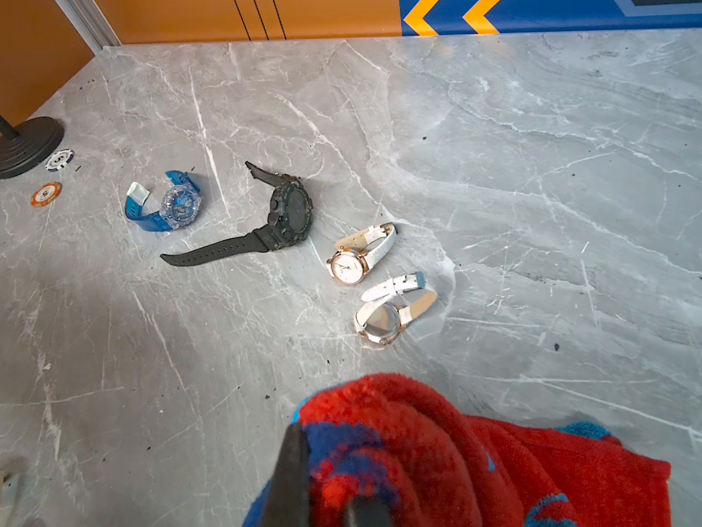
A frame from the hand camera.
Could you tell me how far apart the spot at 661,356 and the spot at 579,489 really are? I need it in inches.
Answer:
4.1 in.
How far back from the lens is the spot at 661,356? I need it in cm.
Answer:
25.2 cm.
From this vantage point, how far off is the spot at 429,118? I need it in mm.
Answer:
413 mm.
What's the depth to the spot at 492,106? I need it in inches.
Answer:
15.9 in.
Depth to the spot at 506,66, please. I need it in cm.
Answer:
43.2 cm.
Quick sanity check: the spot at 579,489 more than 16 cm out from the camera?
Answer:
Yes.
